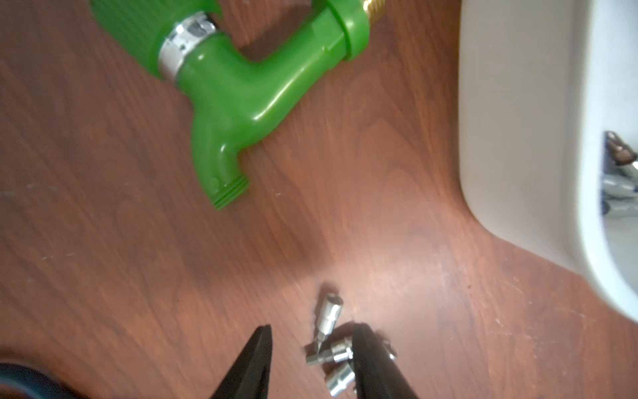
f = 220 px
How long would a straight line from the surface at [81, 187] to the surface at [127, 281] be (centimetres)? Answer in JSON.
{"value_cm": 5.2}
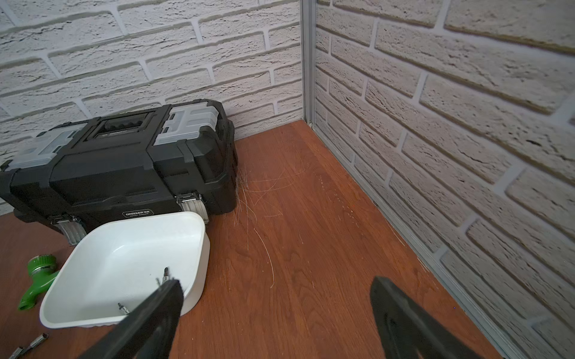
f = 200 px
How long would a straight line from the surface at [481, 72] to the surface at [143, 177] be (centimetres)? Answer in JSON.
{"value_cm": 49.3}
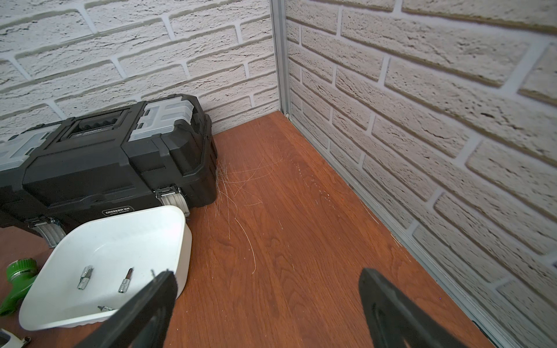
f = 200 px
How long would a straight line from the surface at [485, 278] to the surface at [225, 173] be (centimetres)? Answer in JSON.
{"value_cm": 50.1}
